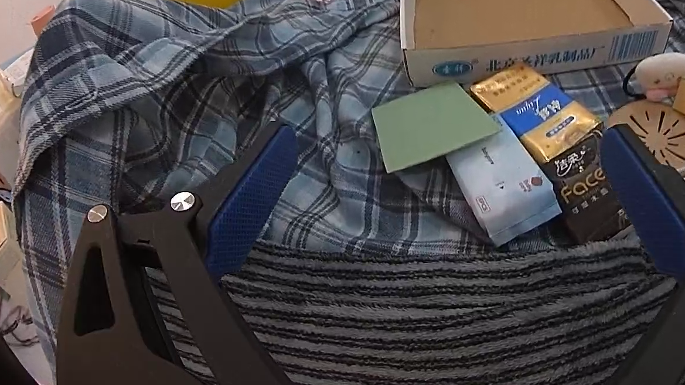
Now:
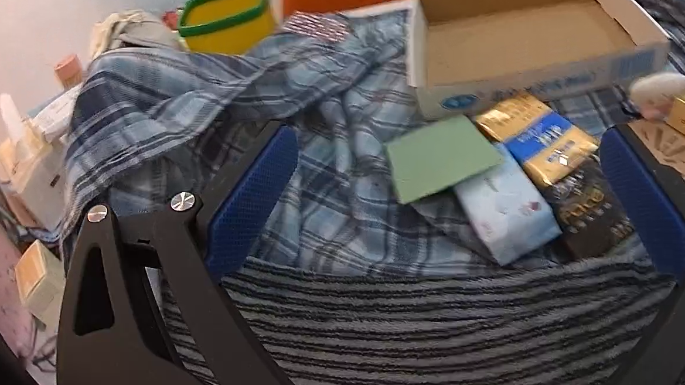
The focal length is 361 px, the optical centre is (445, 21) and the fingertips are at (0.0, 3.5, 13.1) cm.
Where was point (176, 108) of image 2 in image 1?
[146, 54]
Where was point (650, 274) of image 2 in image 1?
[654, 262]
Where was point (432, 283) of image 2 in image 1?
[420, 264]
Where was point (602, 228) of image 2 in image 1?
[606, 209]
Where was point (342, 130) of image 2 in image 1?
[324, 92]
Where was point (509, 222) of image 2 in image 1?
[507, 198]
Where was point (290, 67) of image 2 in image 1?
[273, 23]
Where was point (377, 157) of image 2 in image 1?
[361, 123]
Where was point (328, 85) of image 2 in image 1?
[312, 45]
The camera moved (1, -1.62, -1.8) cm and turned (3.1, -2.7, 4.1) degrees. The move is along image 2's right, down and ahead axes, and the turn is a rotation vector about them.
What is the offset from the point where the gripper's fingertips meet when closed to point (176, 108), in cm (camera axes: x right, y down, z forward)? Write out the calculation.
Same point in image 1: (146, 54)
Lens distortion: too large to triangulate
Depth ~ 17.2 cm
Right of the camera ~ -16.7 cm
Down from the camera ~ 5.4 cm
Offset = (right, down, depth) - fingertips = (-16.7, 5.4, 17.2) - (0.0, 3.5, 13.1) = (-16.7, 1.9, 4.1) cm
If I closed now, would that point be between the fingertips? no
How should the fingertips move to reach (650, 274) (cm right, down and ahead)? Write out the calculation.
Same point in image 1: (654, 262)
Lens distortion: too large to triangulate
Depth ~ 14.0 cm
Right of the camera ~ 11.4 cm
Down from the camera ~ 14.2 cm
Offset = (right, down, depth) - fingertips = (11.4, 14.2, 14.0) - (0.0, 3.5, 13.1) = (11.4, 10.7, 0.9) cm
If I closed now, would that point be between the fingertips? no
